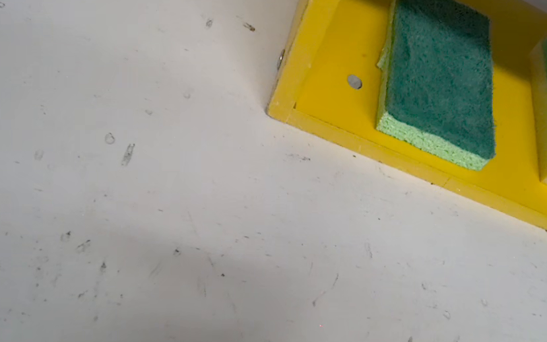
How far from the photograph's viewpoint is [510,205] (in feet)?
0.841

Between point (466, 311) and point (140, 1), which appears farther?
point (140, 1)

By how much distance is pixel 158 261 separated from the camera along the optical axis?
19.6cm

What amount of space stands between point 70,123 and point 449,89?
0.654 feet

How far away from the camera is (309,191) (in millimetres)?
234

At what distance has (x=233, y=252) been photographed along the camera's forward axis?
20.6 cm

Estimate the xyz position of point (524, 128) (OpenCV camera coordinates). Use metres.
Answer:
(0.171, -0.027, 0.289)

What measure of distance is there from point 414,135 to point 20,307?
19.8 cm

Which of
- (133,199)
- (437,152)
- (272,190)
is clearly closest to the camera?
(133,199)

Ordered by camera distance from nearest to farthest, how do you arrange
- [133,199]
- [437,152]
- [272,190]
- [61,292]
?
1. [61,292]
2. [133,199]
3. [272,190]
4. [437,152]

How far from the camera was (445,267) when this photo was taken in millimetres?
232

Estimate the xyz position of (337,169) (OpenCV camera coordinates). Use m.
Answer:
(0.037, 0.000, 0.246)

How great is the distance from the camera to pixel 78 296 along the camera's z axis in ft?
0.594

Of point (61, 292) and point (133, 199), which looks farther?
point (133, 199)

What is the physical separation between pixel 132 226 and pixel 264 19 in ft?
0.491

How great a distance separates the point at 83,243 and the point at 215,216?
0.183 feet

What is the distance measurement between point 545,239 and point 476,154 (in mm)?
79

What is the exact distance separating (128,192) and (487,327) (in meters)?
0.192

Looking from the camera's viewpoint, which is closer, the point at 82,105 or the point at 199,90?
the point at 82,105

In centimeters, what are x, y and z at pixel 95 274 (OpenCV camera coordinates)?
(-7.1, 4.1, 18.7)

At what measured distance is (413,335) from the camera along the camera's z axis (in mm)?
208

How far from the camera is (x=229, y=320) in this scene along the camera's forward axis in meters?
0.190

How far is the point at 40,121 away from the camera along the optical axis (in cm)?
21.5
